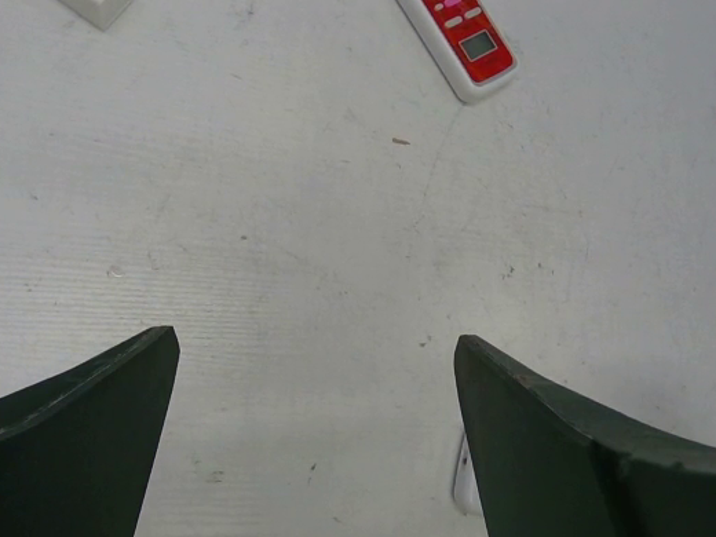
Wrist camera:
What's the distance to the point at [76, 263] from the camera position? about 10.6 in
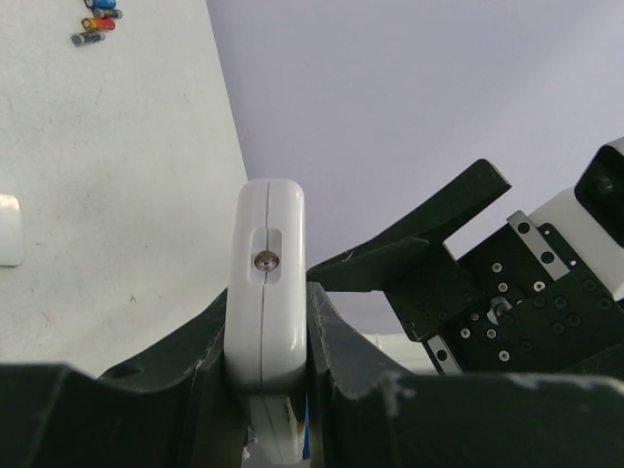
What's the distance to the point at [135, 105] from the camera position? about 18.1 in
